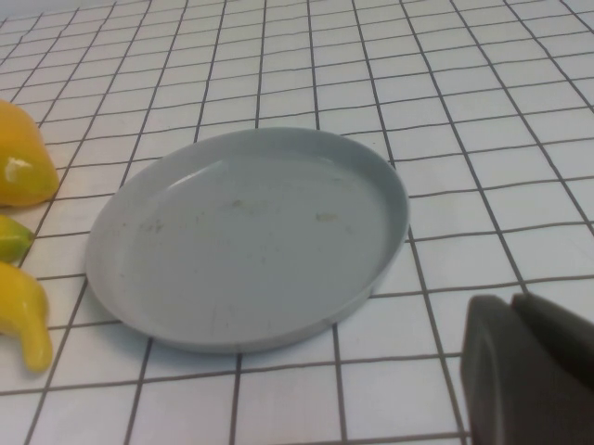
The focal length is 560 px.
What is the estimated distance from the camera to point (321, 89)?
523mm

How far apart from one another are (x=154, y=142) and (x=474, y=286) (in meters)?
0.30

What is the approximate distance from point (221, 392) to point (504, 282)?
167mm

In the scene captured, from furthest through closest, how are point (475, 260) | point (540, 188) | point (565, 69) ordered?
point (565, 69), point (540, 188), point (475, 260)

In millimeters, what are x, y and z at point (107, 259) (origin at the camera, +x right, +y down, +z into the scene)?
(-119, 16, 357)

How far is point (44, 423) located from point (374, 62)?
42.4cm

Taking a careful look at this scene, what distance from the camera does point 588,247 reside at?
33.0 centimetres

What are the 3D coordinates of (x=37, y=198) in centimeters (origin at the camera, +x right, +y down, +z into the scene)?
(-19.3, -2.7, 42.5)

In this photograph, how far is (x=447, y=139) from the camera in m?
0.43

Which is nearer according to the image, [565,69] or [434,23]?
[565,69]

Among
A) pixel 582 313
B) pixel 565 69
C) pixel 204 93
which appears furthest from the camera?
pixel 204 93

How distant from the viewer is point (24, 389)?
306 mm

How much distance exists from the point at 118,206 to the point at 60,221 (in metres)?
0.06

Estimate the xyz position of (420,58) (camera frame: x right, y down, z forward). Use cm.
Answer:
(12.0, -16.8, 54.2)

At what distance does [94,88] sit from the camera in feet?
1.92

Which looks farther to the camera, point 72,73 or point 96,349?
point 72,73

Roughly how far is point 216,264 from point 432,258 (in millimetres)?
132

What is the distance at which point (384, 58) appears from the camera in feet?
1.81

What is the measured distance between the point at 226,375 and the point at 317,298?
6.6cm

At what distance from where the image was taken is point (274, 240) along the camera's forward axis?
0.36 m

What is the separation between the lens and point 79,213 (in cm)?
42.0

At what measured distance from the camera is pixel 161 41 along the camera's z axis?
662 mm

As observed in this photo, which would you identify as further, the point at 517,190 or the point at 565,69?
the point at 565,69
